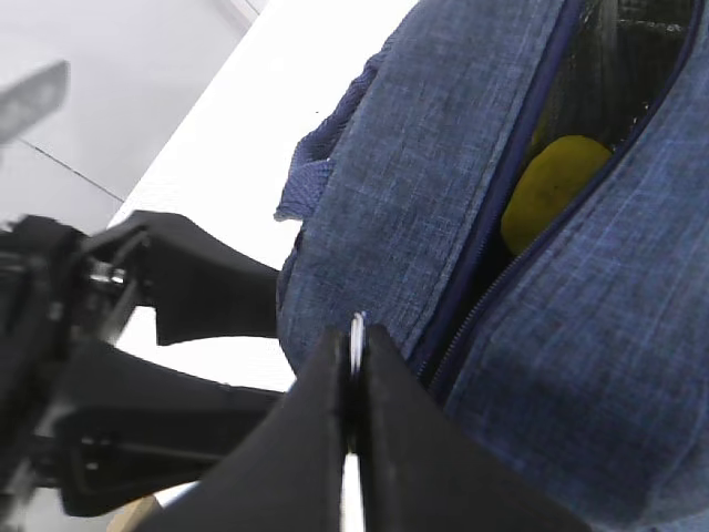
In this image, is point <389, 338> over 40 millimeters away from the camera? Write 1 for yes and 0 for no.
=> 1
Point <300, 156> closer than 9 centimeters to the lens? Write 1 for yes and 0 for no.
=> 0
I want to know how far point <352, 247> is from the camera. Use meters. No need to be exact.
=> The camera is 0.17 meters from point <352, 247>.
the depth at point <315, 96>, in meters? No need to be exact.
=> It's about 0.58 meters away.
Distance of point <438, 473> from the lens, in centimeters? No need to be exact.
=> Roughly 7 centimeters.
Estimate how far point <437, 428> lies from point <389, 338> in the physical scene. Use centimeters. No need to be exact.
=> ~3 centimeters
